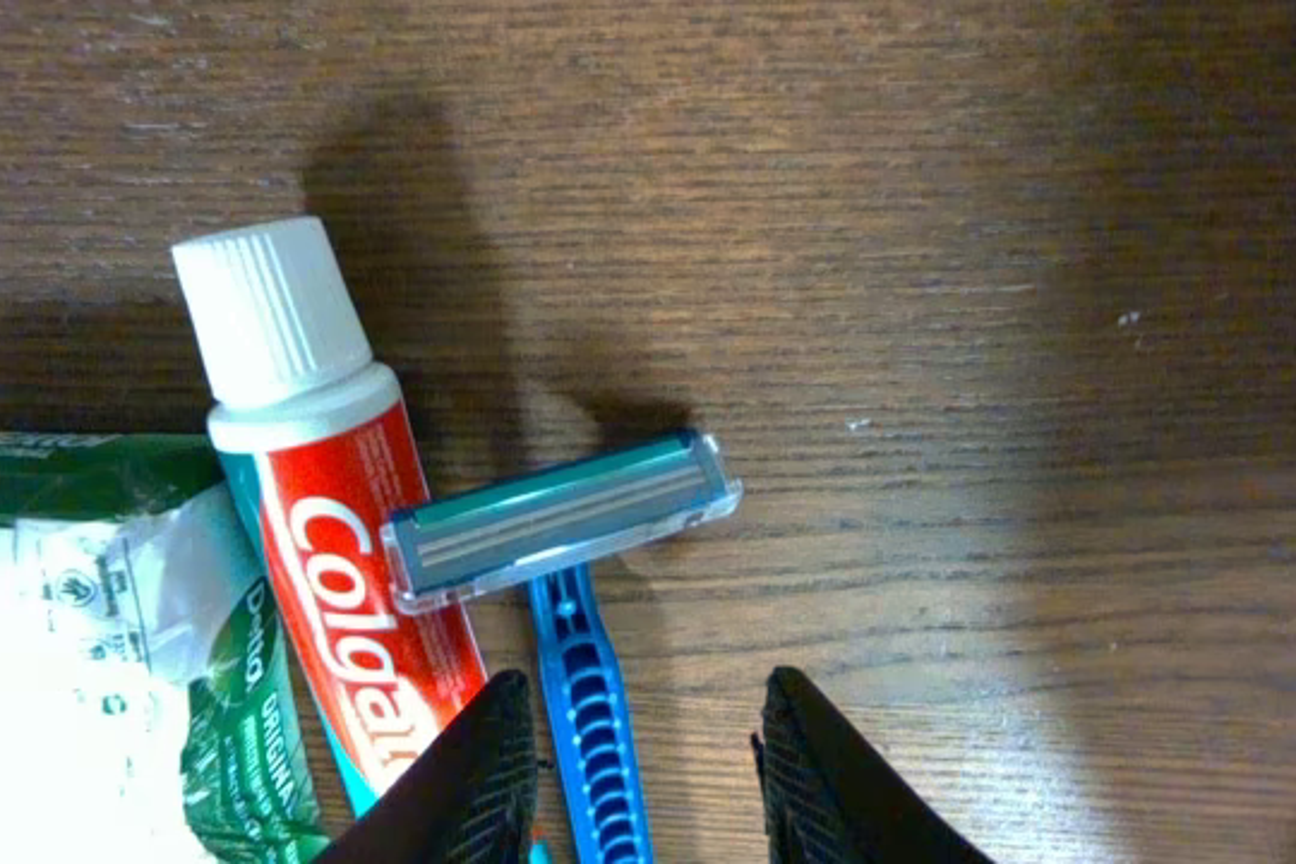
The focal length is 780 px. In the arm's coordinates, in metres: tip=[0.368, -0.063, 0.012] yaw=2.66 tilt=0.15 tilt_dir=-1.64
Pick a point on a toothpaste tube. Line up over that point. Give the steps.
Toothpaste tube: at (308, 418)
Spot straight below the gripper: (658, 614)
Error right in the image ≈ -0.038 m
Error up in the image ≈ 0.036 m
Image right, in the arm's axes = (cos(yaw), sin(yaw)) = (cos(2.66), sin(2.66)) = (-0.886, 0.463)
Image up, in the arm's axes = (-sin(yaw), cos(yaw)) = (-0.463, -0.886)
Move = error right × image right + error up × image up = -0.038 × (-0.886, 0.463) + 0.036 × (-0.463, -0.886) = (0.017, -0.049) m
New position = tip + move = (0.368, -0.063) + (0.017, -0.049) = (0.385, -0.112) m
Distance to move = √(0.017² + (-0.049)²) = 0.052 m
Lined up before moving (within 0.02 m)? 0.052 ≥ 0.02, so no
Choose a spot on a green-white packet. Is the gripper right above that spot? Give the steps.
Green-white packet: at (94, 742)
Spot straight below the gripper: (658, 614)
Error right in the image ≈ -0.067 m
Error up in the image ≈ -0.005 m
Image right, in the arm's axes = (cos(yaw), sin(yaw)) = (cos(2.66), sin(2.66)) = (-0.886, 0.463)
Image up, in the arm's axes = (-sin(yaw), cos(yaw)) = (-0.463, -0.886)
Move = error right × image right + error up × image up = -0.067 × (-0.886, 0.463) + (-0.005) × (-0.463, -0.886) = (0.062, -0.027) m
New position = tip + move = (0.368, -0.063) + (0.062, -0.027) = (0.430, -0.090) m
Distance to move = √(0.062² + (-0.027)²) = 0.068 m
Lined up (within 0.02 m)? 0.068 ≥ 0.02, so no
